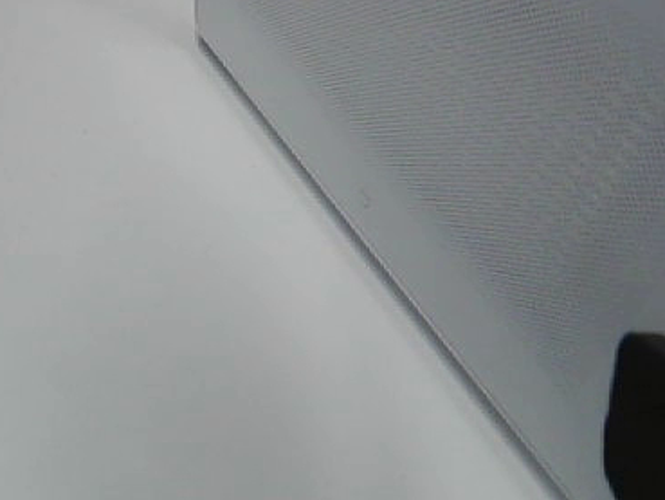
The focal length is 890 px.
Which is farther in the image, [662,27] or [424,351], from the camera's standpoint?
[424,351]

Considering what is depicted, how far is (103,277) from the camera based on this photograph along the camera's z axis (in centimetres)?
42.9

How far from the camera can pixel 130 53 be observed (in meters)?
0.527

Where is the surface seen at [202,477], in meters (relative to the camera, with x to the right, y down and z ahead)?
(-0.054, 0.094, 0.377)

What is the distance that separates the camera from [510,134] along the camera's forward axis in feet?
1.067

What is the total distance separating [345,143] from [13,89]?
0.204 m

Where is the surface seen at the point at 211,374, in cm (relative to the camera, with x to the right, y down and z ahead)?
(-5.5, 5.6, 40.6)

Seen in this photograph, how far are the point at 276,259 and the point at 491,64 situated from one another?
6.70 inches

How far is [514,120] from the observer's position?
32.0cm

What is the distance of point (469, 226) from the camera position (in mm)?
370

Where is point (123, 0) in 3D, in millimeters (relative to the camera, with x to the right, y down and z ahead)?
(-135, -160, 556)

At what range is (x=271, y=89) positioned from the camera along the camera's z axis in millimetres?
481

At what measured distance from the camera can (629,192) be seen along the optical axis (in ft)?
0.949

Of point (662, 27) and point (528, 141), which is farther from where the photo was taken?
point (528, 141)

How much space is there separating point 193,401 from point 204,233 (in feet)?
0.306

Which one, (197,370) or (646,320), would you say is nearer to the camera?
(646,320)

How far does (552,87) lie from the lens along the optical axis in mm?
298

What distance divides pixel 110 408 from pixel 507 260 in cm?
18.0

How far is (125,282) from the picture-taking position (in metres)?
0.429

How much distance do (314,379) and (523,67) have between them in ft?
0.578

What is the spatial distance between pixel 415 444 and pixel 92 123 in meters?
0.246

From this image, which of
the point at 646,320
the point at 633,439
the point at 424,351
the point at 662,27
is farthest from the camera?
the point at 424,351

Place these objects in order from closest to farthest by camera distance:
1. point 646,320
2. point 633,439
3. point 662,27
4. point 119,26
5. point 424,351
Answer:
1. point 633,439
2. point 662,27
3. point 646,320
4. point 424,351
5. point 119,26
